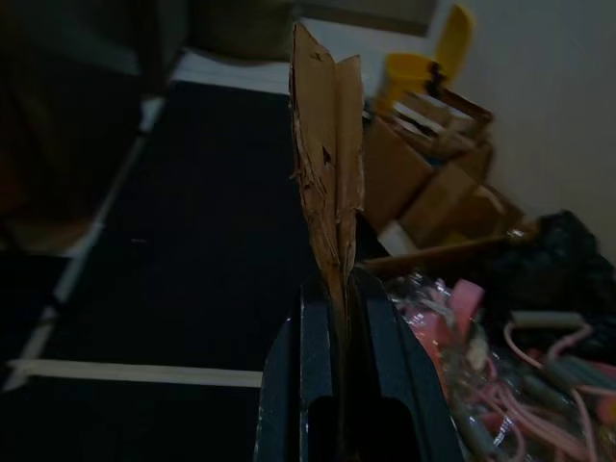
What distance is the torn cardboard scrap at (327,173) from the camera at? 4.5 inches.
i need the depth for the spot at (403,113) 41.3 inches.
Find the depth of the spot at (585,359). 23.2 inches.
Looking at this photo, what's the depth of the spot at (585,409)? 20.3 inches.
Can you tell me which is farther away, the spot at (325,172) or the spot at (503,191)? The spot at (503,191).
